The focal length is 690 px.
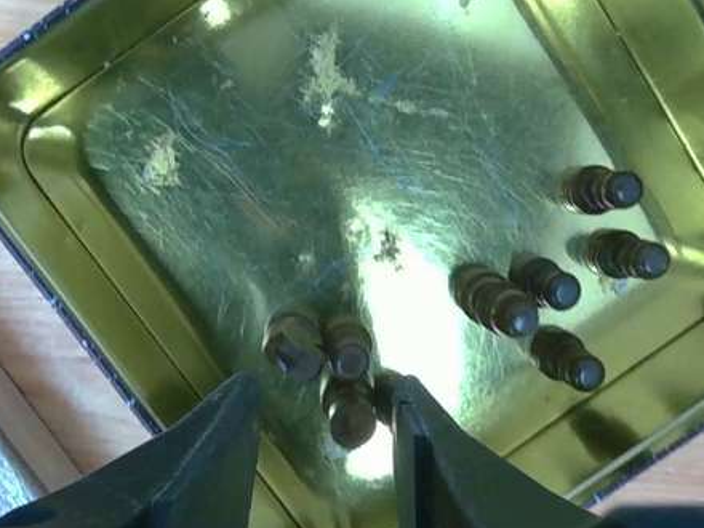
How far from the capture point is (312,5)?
20.5 cm

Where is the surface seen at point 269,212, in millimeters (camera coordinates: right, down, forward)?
(-25, -16, 210)

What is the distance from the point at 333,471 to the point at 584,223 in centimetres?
11.2

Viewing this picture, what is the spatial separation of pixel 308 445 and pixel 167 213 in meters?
0.085

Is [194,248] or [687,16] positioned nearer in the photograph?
[687,16]

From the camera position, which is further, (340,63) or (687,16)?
(340,63)

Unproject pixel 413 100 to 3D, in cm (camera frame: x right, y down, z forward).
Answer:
(1.9, -4.9, 21.0)

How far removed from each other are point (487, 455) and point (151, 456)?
48mm

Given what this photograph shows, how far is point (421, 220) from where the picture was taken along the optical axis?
213mm

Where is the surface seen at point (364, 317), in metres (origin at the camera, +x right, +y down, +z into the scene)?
(0.004, 0.017, 0.215)

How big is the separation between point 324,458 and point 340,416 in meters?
0.041

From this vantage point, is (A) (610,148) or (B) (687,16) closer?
(B) (687,16)

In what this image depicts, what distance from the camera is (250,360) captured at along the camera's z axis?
214mm

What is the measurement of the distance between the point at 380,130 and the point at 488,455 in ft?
0.432

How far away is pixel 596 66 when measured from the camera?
0.213 meters

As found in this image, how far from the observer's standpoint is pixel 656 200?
21.9 cm

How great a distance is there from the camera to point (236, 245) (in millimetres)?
210

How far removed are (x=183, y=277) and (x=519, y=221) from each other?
105mm

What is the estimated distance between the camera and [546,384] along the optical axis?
222mm

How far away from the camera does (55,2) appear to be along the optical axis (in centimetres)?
20.4

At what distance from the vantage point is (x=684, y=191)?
219 millimetres
